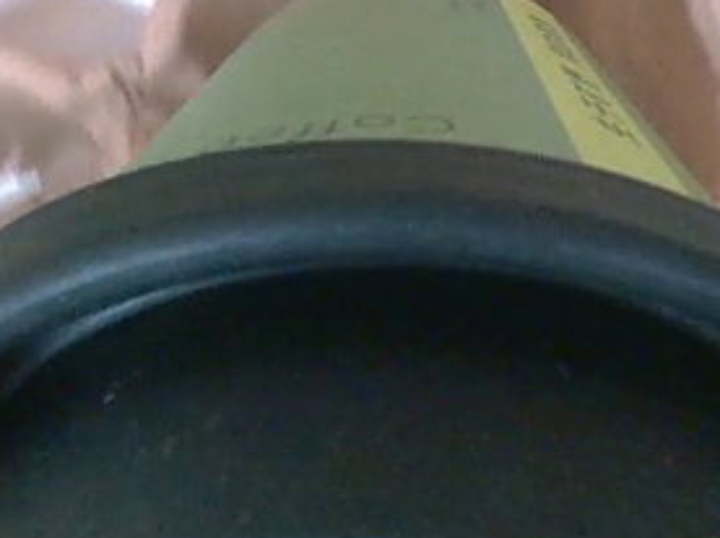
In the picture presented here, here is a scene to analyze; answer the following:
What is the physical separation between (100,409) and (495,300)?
2.3 cm

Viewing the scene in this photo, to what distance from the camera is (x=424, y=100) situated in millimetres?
81

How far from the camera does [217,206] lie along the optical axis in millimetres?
57

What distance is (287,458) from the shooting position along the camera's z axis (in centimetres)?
5.2

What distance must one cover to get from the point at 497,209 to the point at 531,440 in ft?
0.041

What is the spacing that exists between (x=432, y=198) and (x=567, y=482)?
1.6 cm

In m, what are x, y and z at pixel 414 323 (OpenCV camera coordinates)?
(0.003, 0.003, 0.058)

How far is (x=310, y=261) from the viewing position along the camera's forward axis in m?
0.056

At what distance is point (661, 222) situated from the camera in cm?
5.7

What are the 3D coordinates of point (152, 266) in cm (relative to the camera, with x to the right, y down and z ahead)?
(-1.1, 0.0, 5.7)

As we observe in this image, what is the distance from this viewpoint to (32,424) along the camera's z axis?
2.45 inches

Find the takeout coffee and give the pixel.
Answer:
(409, 100)

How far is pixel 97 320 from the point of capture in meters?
0.064

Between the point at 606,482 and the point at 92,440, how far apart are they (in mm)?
28

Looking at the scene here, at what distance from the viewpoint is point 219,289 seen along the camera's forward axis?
2.43 inches
